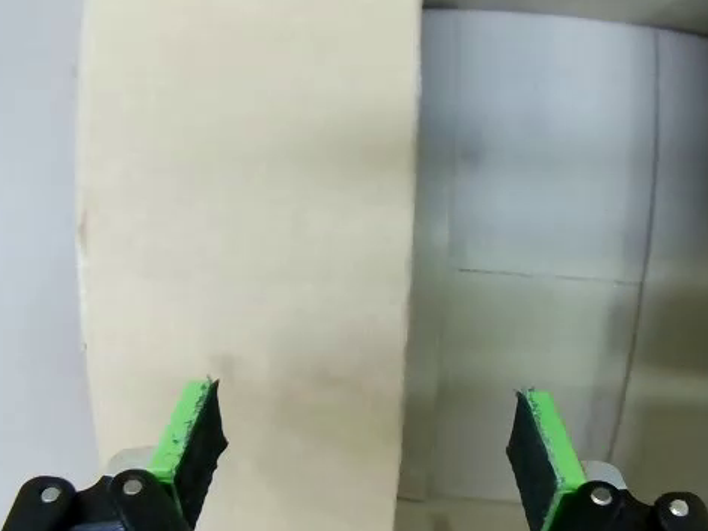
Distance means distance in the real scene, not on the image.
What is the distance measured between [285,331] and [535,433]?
0.078 m

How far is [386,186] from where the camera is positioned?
145 mm

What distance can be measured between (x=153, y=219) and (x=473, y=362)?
14.6 cm

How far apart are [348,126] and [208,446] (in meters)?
0.092

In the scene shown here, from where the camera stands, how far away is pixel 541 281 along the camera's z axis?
217mm

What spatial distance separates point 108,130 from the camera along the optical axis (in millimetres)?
164

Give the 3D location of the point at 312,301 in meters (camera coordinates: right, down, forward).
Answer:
(-0.012, 0.010, 0.155)

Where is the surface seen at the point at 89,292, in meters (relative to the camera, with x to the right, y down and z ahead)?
(-0.094, 0.009, 0.176)

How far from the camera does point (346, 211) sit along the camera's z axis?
14.9cm

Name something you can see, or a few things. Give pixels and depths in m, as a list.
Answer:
- bare box floor [578, 243]: 0.212 m

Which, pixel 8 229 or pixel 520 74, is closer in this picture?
pixel 520 74

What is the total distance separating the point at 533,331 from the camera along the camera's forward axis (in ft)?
0.727

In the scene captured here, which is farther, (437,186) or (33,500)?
(437,186)

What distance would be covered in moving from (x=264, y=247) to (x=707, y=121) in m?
0.191

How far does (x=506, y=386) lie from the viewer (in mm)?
228

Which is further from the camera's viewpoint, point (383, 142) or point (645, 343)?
point (645, 343)

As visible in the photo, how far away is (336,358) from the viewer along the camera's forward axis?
15.6cm

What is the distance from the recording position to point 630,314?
0.694 ft
